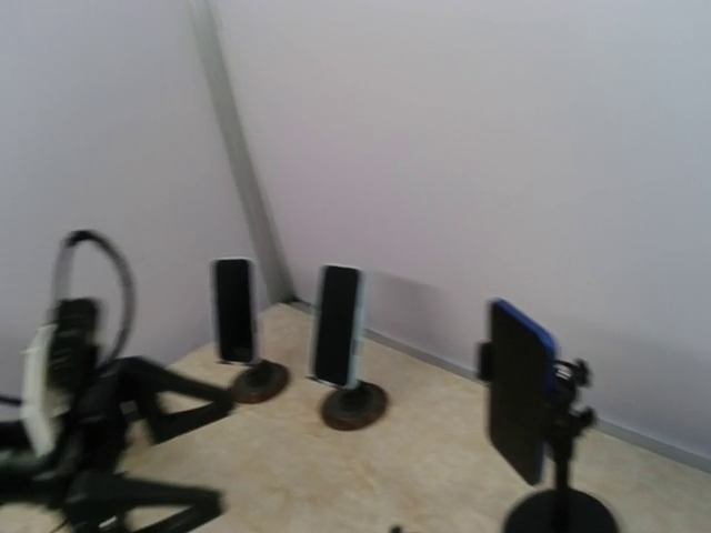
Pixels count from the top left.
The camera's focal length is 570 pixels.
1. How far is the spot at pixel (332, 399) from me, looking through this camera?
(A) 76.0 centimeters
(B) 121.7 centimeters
(A) 76.0 centimeters
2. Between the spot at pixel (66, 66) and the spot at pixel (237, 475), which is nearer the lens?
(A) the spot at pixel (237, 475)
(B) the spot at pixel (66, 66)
(A) the spot at pixel (237, 475)
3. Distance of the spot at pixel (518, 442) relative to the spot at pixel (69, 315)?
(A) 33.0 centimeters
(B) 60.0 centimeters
(A) 33.0 centimeters
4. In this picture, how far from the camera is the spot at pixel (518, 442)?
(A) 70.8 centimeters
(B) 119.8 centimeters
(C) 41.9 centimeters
(C) 41.9 centimeters
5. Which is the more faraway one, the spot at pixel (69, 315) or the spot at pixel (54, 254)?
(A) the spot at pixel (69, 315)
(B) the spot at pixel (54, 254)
(B) the spot at pixel (54, 254)
